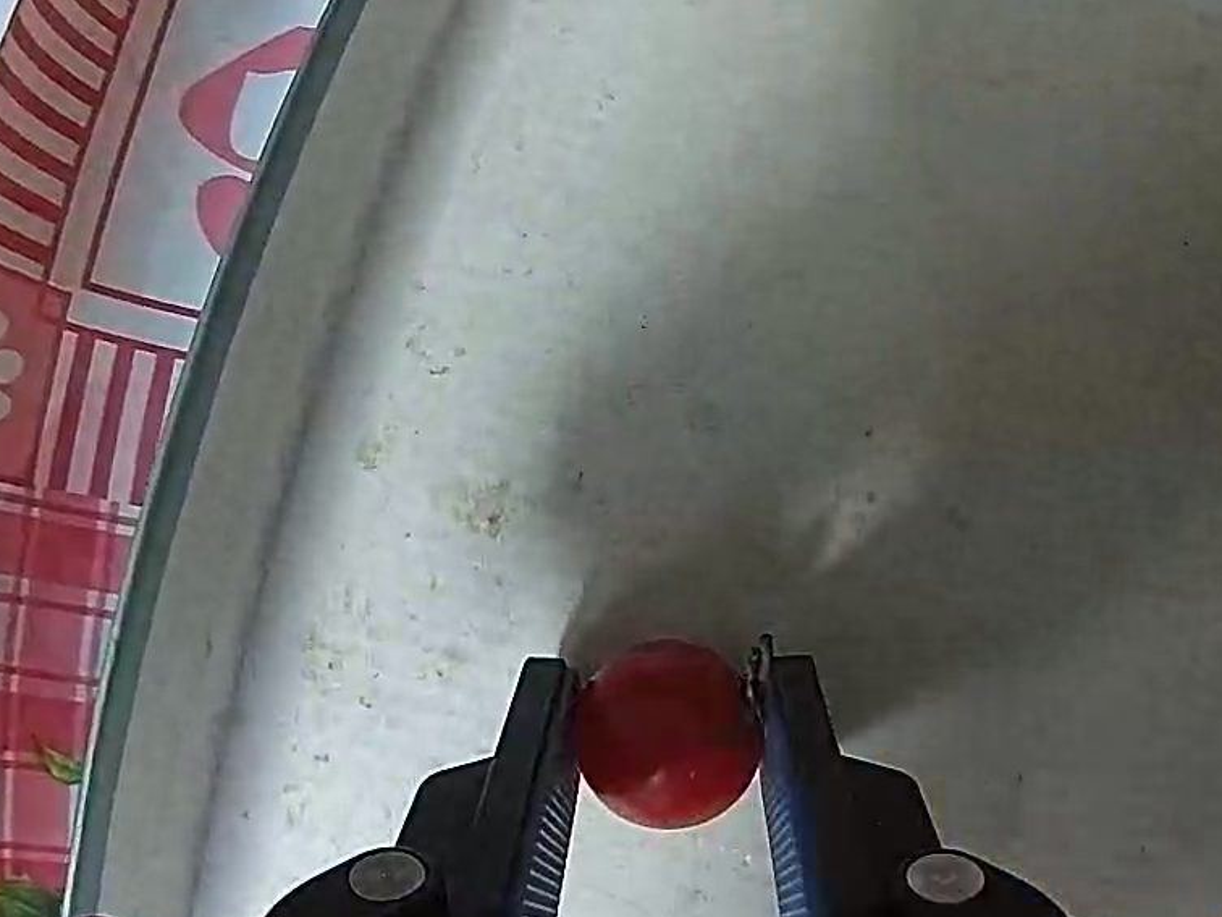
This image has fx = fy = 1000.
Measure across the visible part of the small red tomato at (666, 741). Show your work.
Real size ≈ 2.3 cm
Edge pixels: (645, 643), (686, 828)
Size in pixels = sqrt((686 - 645)^2 + (828 - 643)^2) = 189 px
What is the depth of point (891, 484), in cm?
13.6
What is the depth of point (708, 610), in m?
0.13
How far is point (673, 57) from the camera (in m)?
0.15
